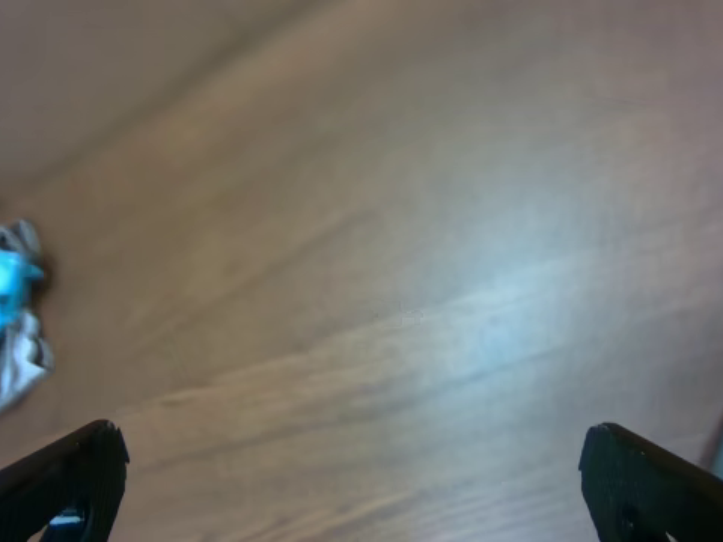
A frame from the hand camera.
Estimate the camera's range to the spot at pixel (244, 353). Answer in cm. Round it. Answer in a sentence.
The spot at pixel (244, 353) sits about 55 cm away.

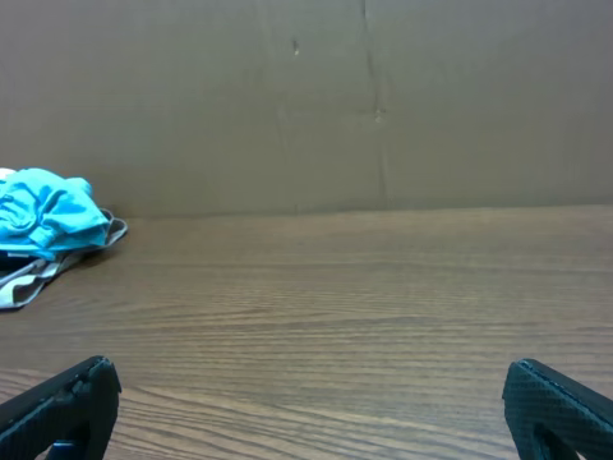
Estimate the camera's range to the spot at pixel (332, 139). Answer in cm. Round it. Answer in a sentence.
The spot at pixel (332, 139) sits about 62 cm away.

